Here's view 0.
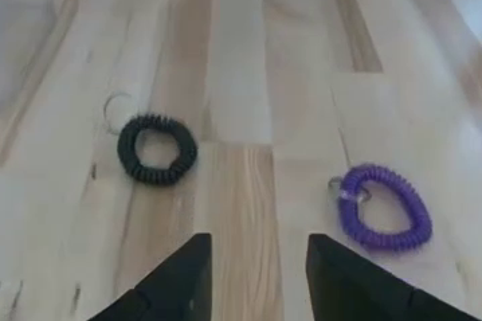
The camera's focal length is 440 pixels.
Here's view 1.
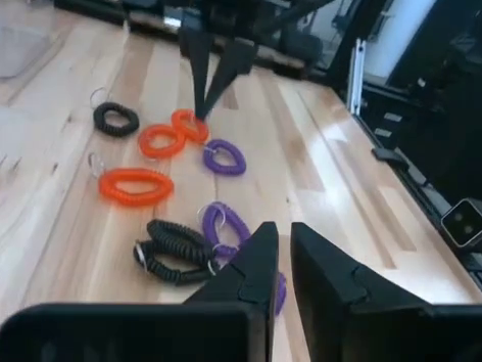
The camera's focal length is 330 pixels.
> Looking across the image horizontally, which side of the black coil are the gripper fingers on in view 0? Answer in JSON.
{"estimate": "right"}
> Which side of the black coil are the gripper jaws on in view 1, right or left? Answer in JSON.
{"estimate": "right"}
